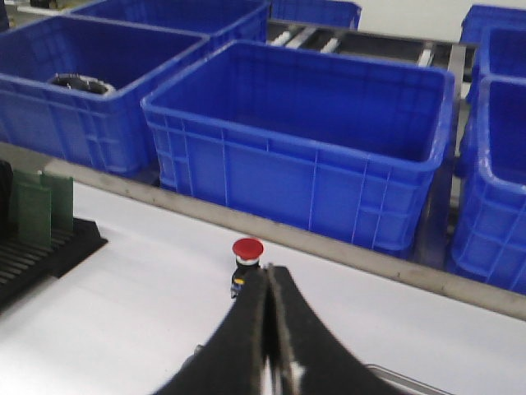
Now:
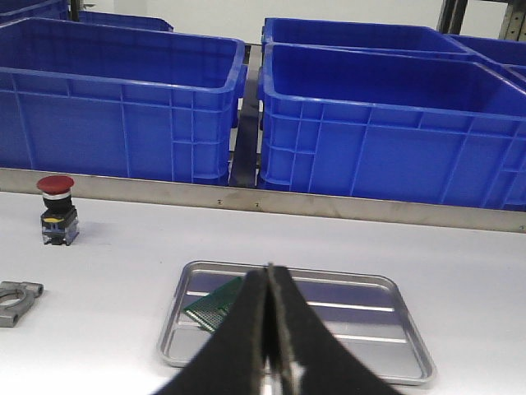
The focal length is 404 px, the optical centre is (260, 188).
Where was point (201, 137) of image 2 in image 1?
[391, 207]
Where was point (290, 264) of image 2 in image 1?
[477, 389]
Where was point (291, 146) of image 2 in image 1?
[500, 237]
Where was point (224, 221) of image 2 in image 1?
[402, 301]
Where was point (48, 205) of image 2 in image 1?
[239, 266]
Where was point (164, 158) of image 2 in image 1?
[347, 219]
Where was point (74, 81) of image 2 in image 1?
[274, 141]
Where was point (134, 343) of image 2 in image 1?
out of view
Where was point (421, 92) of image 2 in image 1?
out of view
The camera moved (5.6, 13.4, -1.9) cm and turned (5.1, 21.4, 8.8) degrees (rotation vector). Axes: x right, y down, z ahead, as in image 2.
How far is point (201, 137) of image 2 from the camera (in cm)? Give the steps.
In image 1: (391, 207)
Lens distortion: small
Without the rotation = (391, 207) rotated by (-5.1, -21.4, -8.8) degrees = (241, 234)
Disparity in y = 234 − 137 = 97 px
Pixels from centre = 234 − 188 = 46 px
Depth = (focal length × move down − pixels from centre × move ahead) / disparity = (404 × 13.4 − 46 × (-1.9)) / 97 = (5413.6 − (-87.4)) / 97 = 5501 / 97 = 56.7 cm
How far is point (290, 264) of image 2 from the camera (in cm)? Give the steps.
In image 1: (477, 389)
Lens distortion: small
Without the rotation = (477, 389) rotated by (-5.1, -21.4, -8.8) degrees = (341, 384)
Disparity in y = 384 − 264 = 120 px
Pixels from centre = 384 − 188 = 196 px
Depth = (focal length × move down − pixels from centre × move ahead) / disparity = (404 × 13.4 − 196 × (-1.9)) / 120 = (5413.6 − (-372.4)) / 120 = 5786 / 120 = 48.2 cm
